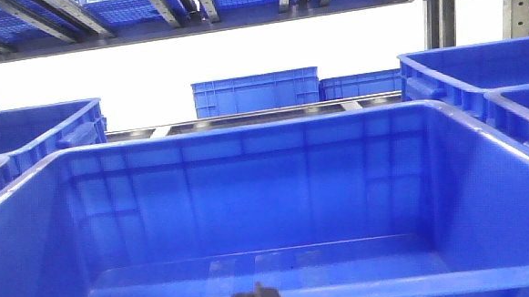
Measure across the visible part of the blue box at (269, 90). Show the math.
Actual size ≈ 42.6 cm
Edge pixels: (195, 101), (318, 84)
Size in the image = sqrt((318 - 195)^2 + (101 - 84)^2) = 124 px
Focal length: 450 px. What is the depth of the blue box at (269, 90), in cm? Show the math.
Distance = focal length * actual size / size in the image = 450 * 42.6 / 124 = 154.6 cm
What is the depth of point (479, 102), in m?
0.504
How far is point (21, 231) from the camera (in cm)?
40.8
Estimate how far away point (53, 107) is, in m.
0.820
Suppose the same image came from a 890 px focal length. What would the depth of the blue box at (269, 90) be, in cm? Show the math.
Distance = focal length * actual size / size in the image = 890 * 42.6 / 124 = 305.8 cm
